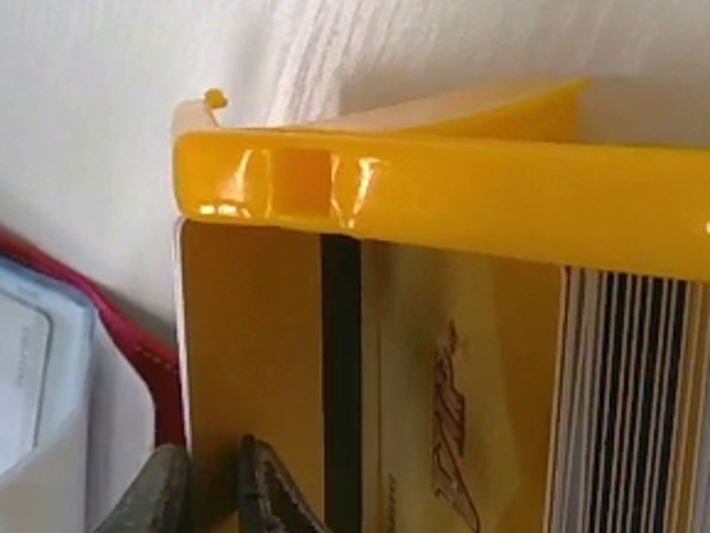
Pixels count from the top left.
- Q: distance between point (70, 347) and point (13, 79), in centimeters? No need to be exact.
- 7 centimeters.
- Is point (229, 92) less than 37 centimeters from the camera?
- Yep.
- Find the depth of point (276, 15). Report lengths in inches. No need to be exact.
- 8 inches.
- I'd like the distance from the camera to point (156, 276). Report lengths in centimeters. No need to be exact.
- 22 centimeters.
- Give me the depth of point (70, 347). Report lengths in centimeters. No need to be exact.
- 23 centimeters.
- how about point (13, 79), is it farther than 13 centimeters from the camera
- Yep.
